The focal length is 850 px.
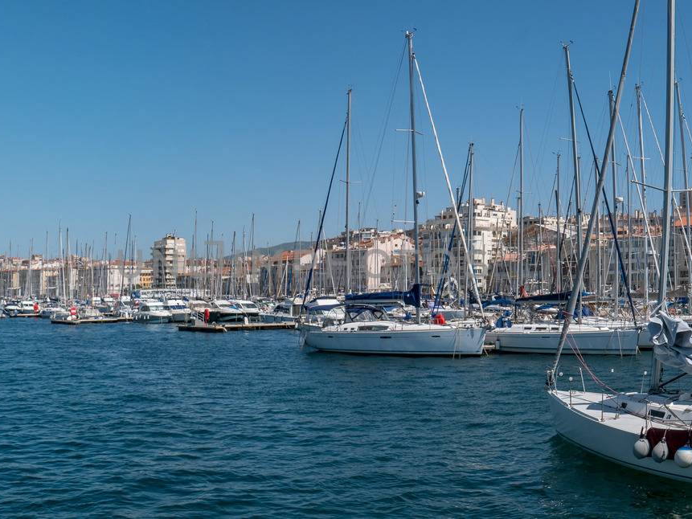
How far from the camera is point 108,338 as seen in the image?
163 ft

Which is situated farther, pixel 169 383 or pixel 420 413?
pixel 169 383

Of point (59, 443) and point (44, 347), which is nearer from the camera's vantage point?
point (59, 443)

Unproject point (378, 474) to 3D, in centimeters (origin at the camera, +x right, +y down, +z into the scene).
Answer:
(56, 382, 1521)

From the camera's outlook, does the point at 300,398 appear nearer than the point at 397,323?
Yes

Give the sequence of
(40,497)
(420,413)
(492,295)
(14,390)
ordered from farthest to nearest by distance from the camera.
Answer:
(492,295)
(14,390)
(420,413)
(40,497)

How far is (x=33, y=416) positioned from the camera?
834 inches

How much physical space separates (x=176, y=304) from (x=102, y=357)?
34579mm

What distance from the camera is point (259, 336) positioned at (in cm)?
5092

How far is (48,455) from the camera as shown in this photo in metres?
16.5

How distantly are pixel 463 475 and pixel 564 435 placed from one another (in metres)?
2.71

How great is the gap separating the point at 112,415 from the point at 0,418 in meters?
2.72

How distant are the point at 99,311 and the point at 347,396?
57419 mm

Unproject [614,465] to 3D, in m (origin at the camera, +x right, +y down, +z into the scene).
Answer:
(4.66, 3.59, 15.12)

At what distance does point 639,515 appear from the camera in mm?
12769

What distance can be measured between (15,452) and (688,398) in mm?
12755

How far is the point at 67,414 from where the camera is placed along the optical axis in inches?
845

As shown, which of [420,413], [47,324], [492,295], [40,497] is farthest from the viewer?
[47,324]

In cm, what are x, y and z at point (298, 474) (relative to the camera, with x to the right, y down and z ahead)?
(-86, 386, 1526)

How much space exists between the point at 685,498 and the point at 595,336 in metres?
21.7

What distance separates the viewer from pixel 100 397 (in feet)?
80.9

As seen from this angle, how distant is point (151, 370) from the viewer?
1252 inches

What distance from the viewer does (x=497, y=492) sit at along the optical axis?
46.2 ft
